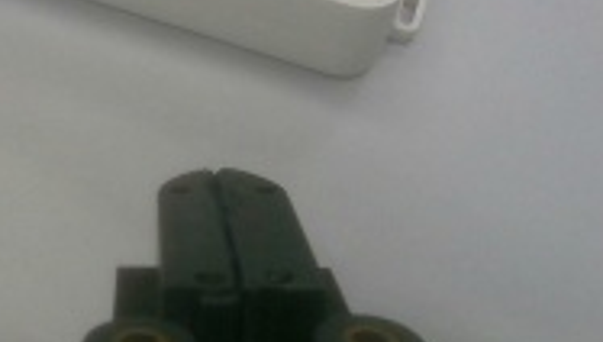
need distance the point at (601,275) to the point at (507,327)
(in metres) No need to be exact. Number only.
0.03

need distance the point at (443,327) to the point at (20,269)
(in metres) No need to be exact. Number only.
0.10

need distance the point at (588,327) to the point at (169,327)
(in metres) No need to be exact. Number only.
0.14

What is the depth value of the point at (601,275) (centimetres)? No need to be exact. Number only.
19

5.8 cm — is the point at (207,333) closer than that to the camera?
no

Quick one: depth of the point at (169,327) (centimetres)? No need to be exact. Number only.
7

